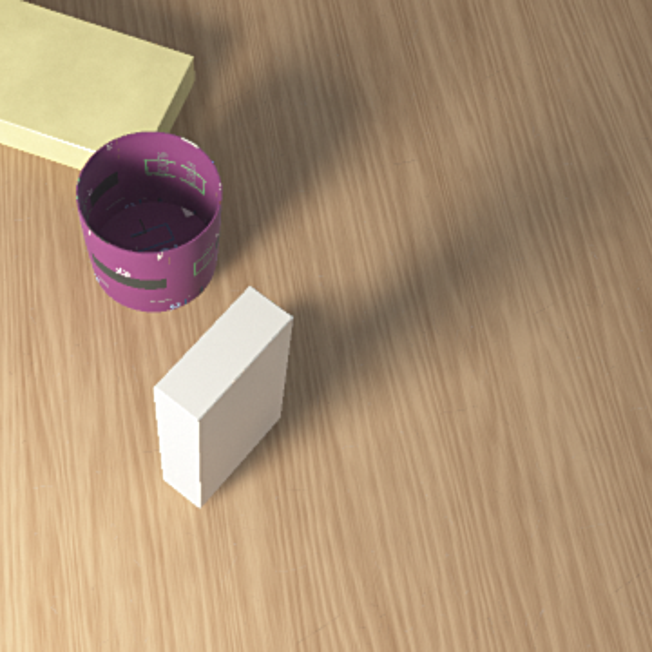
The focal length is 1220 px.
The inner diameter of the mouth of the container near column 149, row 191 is 9.9 cm.
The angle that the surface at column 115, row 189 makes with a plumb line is 3 degrees.
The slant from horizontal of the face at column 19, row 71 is 0 degrees.
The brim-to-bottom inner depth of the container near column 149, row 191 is 8.8 cm.
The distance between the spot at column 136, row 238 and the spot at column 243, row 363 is 24.8 cm.
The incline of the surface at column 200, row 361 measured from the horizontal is 0 degrees.
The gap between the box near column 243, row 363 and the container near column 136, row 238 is 7.9 cm.
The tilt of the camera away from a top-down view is 27 degrees.
